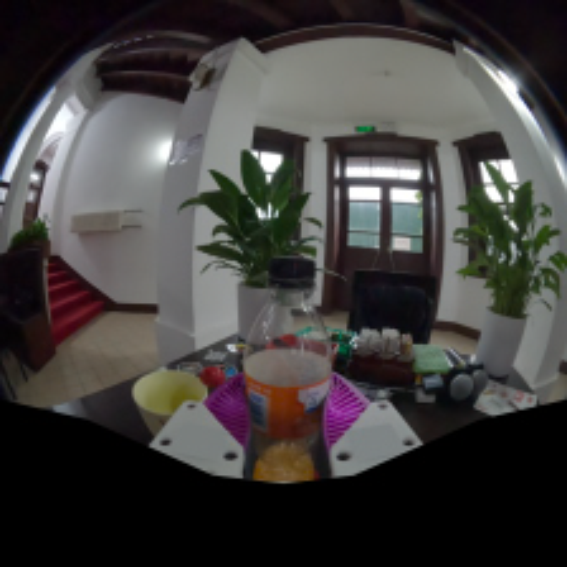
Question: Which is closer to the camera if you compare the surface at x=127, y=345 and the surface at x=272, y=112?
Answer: The surface at x=127, y=345.

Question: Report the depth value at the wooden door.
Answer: Approximately 3.18 m.

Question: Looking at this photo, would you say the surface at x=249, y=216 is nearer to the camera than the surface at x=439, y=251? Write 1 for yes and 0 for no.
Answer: 1

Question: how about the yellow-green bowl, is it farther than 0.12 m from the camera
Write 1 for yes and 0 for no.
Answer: 1

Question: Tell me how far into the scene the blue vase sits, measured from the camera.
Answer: Not in this picture.

